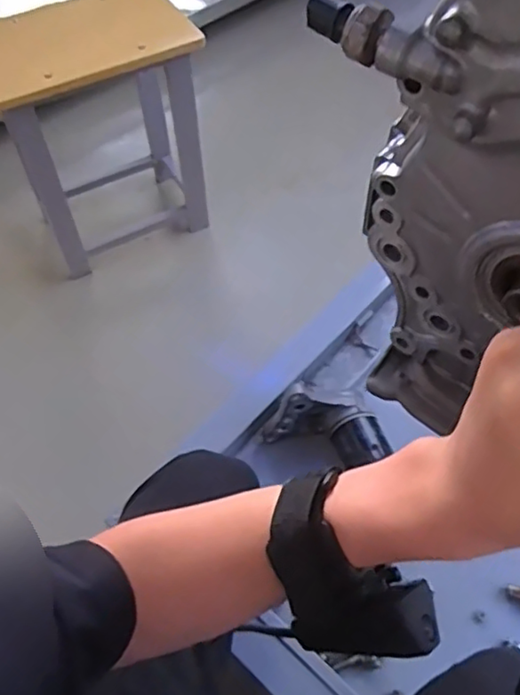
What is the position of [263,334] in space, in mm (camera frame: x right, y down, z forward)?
(8, -33, 1479)

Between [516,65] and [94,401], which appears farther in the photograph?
[94,401]

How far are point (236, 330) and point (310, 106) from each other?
2.058 feet

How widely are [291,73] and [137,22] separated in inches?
24.77

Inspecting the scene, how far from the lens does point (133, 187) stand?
1317 mm

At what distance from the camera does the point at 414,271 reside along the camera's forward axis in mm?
397

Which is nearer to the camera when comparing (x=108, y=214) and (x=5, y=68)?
(x=5, y=68)

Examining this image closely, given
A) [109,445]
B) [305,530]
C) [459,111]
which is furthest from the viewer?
[109,445]

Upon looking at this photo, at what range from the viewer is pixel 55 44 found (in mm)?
987

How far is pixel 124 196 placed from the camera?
1.317 metres

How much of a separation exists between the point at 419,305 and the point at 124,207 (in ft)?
3.403

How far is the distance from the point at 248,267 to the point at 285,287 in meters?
0.117

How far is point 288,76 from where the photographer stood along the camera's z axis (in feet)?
5.135

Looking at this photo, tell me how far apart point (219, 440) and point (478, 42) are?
0.679 metres

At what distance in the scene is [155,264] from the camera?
4.144 ft

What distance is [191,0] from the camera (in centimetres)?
192.9

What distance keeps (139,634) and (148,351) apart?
1.039 m

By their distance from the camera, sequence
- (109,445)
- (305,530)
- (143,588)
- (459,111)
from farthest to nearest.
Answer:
(109,445)
(143,588)
(305,530)
(459,111)

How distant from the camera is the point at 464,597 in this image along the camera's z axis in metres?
0.755

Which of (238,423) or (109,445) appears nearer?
(238,423)

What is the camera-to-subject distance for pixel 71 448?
1.343m

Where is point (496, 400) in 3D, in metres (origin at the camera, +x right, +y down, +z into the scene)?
(0.086, 0.019, 0.227)

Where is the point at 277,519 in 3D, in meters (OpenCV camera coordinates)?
(0.008, 0.082, 0.300)
